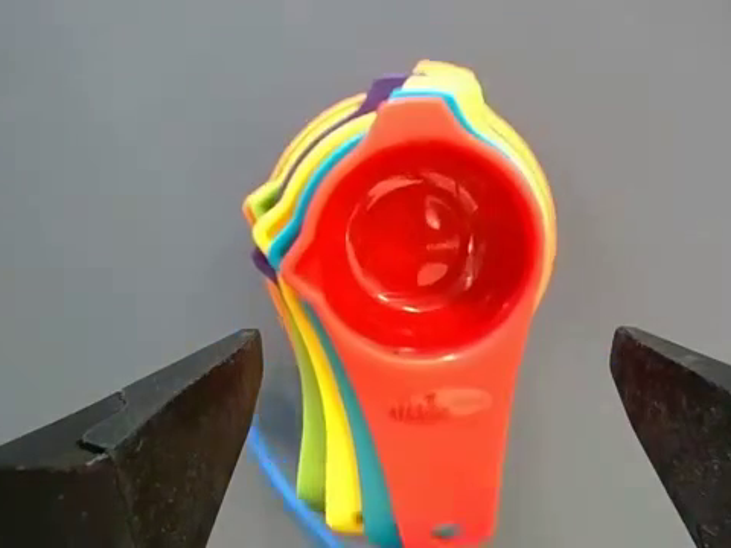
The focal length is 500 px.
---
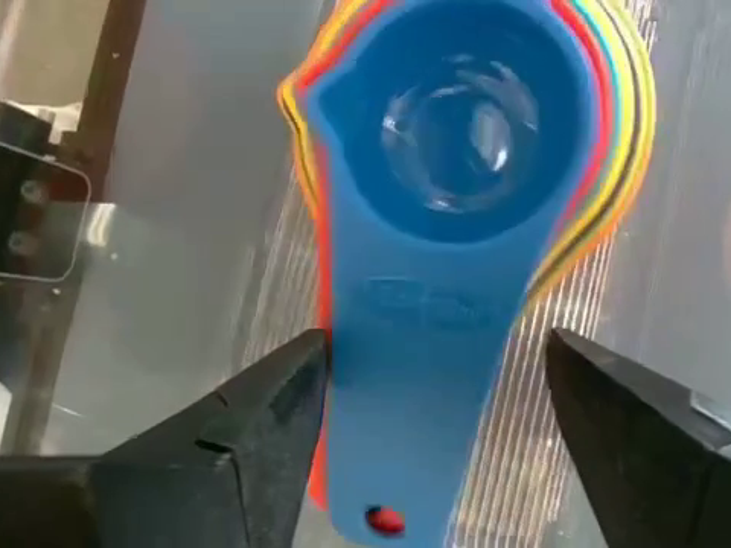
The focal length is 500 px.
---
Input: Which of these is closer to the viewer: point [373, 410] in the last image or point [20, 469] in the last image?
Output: Point [20, 469] in the last image.
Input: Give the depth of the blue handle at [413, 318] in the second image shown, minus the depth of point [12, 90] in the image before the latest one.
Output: -0.10 metres.
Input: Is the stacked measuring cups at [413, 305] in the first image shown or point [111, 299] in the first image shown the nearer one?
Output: The stacked measuring cups at [413, 305] in the first image shown.
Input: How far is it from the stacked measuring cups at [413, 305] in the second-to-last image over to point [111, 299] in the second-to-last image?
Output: 0.14 metres.
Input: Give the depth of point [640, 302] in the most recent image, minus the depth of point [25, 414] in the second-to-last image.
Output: -0.07 metres.
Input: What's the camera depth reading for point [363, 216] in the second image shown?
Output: 0.10 metres.
